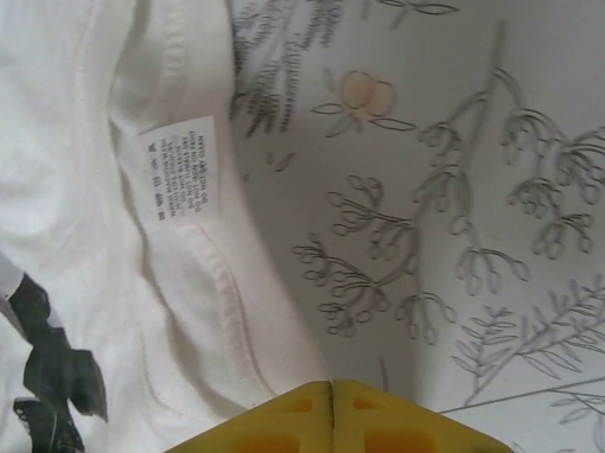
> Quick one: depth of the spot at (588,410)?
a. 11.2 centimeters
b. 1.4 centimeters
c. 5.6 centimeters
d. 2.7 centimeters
a.
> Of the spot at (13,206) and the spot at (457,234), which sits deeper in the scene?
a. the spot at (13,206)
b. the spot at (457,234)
a.
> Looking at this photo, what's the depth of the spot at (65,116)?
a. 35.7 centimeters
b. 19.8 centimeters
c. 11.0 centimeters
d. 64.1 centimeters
b.
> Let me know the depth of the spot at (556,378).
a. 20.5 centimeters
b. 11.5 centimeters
b.
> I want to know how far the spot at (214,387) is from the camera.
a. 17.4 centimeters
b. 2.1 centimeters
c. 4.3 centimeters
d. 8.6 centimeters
a.
